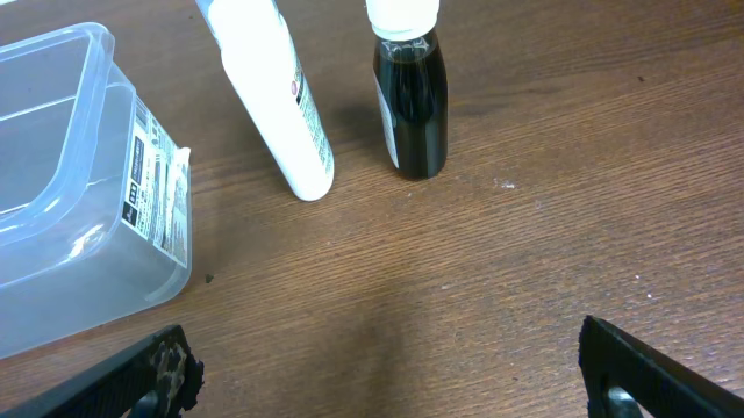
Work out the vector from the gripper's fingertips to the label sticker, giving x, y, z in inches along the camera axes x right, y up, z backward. (-4.6, 2.0, -4.3)
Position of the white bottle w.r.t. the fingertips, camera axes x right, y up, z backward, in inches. (-1.7, 3.3, -3.0)
